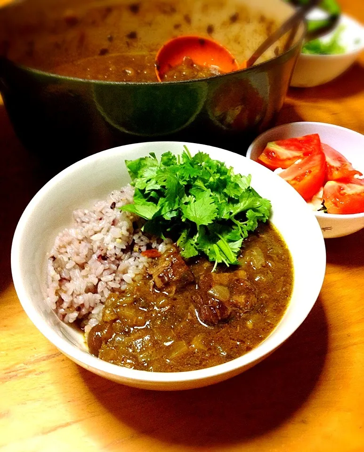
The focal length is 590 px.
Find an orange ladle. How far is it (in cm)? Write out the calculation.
Location: (195, 52)
Edges: (157, 54), (233, 56)
Size in pixels = sqrt((233 - 157)**2 + (56 - 54)**2) = 76 px
Physical size ~ 7.6 cm
Distance = focal length * physical size / size in pixels = 590 * 7.6 / 76 = 59.0 cm
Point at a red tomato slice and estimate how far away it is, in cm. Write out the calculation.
Location: (289, 151)
Edges: (258, 161), (319, 141)
Size in pixels = sqrt((319 - 258)**2 + (161 - 141)**2) = 64 px
Physical size ~ 5.6 cm
Distance = focal length * physical size / size in pixels = 590 * 5.6 / 64 = 51.6 cm
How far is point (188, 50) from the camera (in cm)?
59.3
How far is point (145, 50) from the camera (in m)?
0.633
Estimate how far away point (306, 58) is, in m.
0.589
